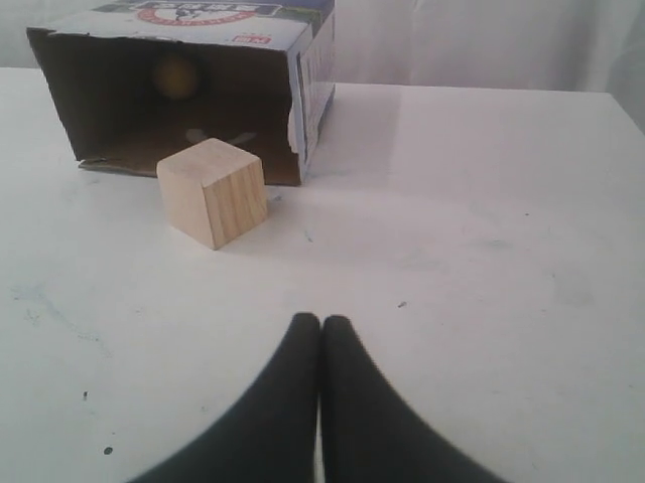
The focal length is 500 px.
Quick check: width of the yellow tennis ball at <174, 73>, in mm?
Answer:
About 56 mm.
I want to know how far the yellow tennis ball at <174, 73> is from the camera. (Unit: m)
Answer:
Approximately 0.622 m.
